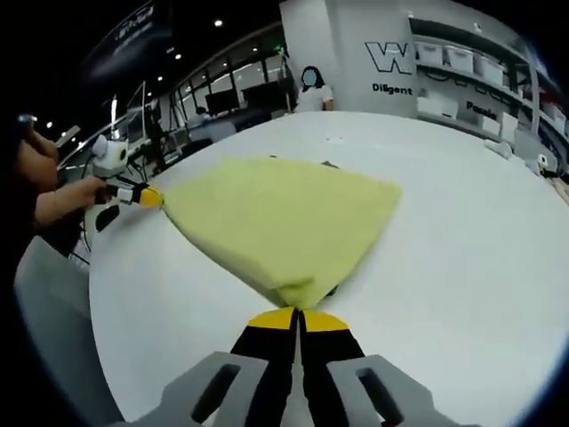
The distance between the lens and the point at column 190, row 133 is 231.0 cm.
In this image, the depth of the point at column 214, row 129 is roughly 202.1 cm.
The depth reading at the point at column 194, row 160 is 51.5 cm.
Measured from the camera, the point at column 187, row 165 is 49.2 cm away.
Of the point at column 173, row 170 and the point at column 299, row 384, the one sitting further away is the point at column 173, row 170.
